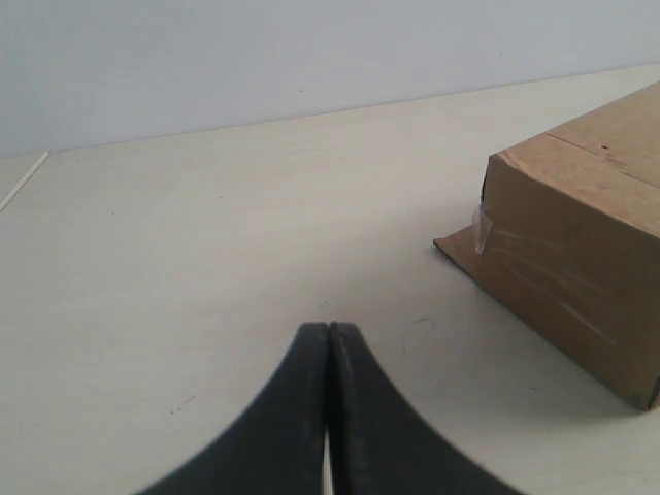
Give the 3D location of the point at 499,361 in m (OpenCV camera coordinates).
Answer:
(0.103, 0.082, 0.307)

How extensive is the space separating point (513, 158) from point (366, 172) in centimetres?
22.4

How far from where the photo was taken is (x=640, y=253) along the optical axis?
23.5cm

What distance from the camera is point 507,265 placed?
322 millimetres

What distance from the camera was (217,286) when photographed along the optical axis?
39.8cm

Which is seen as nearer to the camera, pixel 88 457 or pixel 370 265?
pixel 88 457

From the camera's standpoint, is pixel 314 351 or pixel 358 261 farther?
pixel 358 261

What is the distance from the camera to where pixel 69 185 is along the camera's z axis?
575mm

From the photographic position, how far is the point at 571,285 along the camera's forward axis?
0.920 ft

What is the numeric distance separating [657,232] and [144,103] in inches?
22.06

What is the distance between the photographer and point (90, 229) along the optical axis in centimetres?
49.1

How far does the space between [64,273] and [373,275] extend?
266 millimetres

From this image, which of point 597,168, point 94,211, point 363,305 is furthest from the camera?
point 94,211

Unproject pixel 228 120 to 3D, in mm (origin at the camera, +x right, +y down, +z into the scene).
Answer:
(-126, -132, 644)

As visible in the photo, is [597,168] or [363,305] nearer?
[597,168]

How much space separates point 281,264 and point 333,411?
0.32 meters

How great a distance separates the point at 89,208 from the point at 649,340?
493 mm

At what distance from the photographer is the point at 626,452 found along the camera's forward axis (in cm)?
25.4

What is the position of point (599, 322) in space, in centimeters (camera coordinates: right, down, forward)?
(14.4, 5.2, 27.2)

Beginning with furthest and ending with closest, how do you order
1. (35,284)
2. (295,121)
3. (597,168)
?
(295,121) → (35,284) → (597,168)

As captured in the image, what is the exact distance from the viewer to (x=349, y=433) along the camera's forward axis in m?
0.07

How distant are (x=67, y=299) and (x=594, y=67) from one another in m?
0.65

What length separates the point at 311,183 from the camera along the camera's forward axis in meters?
0.51
